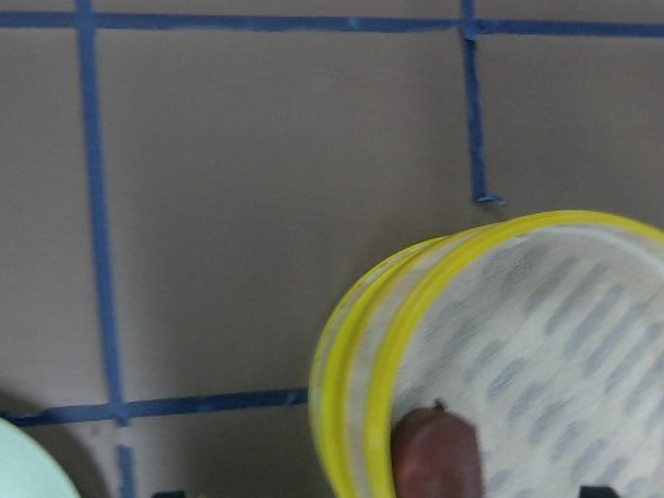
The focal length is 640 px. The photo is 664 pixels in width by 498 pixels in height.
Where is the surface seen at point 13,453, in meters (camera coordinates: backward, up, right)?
(-0.362, -0.118, -0.185)

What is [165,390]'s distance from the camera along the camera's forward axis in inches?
15.45

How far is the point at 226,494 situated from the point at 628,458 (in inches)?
9.33

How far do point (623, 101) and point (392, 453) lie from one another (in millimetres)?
310

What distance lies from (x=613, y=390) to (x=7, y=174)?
1.227ft

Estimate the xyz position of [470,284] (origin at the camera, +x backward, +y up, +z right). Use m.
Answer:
(-0.327, -0.018, 0.071)

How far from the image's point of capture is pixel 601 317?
1.136 ft

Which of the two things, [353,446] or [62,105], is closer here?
[353,446]

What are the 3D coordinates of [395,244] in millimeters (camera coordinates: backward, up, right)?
(-421, 3, 42)

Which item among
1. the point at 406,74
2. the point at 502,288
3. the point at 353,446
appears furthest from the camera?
the point at 406,74

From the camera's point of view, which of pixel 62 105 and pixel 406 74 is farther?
pixel 406 74

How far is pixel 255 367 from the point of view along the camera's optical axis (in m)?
0.402

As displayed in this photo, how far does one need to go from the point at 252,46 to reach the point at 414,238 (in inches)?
6.44

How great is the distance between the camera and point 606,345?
13.61 inches

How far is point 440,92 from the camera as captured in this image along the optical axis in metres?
0.436

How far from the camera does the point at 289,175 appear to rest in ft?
1.363

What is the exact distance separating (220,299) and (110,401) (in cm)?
9.1

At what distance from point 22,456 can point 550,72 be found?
418 mm

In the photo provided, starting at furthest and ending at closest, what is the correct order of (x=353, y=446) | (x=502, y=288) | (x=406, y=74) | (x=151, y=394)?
(x=406, y=74)
(x=151, y=394)
(x=502, y=288)
(x=353, y=446)

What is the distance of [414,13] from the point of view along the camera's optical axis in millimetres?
437

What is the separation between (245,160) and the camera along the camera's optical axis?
412 mm

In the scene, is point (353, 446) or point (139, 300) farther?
point (139, 300)

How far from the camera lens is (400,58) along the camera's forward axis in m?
0.433
